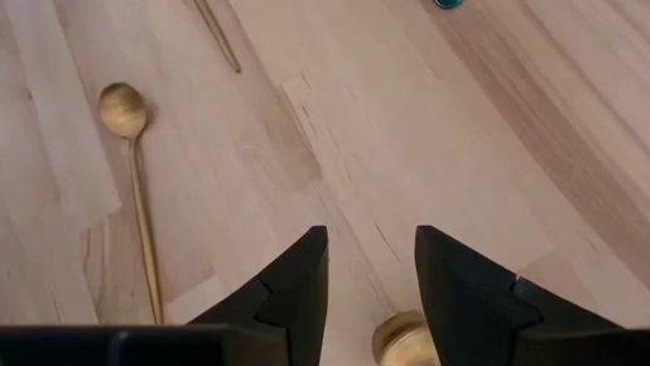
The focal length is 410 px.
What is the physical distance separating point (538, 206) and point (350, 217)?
107 mm

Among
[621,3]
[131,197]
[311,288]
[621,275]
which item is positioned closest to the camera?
[311,288]

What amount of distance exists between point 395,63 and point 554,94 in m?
0.10

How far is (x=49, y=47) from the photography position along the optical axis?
1.151 feet

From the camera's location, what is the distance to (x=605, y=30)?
9.09 inches

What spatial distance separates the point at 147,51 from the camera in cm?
32.1

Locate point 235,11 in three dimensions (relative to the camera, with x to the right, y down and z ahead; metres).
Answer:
(-0.068, -0.129, 0.306)

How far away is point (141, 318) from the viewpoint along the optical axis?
274 millimetres

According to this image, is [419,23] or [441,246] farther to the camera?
[419,23]

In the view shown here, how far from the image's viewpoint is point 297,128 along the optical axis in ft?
0.89

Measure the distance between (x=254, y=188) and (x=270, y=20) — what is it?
0.12 meters

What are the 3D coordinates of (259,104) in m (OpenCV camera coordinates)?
(-0.045, -0.055, 0.284)

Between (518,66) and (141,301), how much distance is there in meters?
0.28

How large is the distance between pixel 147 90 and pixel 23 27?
158mm

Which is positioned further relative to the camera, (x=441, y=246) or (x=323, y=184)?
(x=323, y=184)

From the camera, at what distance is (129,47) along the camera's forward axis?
327 mm

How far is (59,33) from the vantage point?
0.35 meters

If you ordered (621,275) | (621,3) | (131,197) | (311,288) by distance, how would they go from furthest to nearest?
1. (131,197)
2. (621,3)
3. (621,275)
4. (311,288)

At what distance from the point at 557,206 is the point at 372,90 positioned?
12.9 cm

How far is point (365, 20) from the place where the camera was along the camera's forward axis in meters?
0.28

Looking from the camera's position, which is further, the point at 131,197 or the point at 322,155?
the point at 131,197

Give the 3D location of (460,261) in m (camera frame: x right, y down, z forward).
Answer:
(0.027, 0.016, 0.082)

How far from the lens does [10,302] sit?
0.30 metres
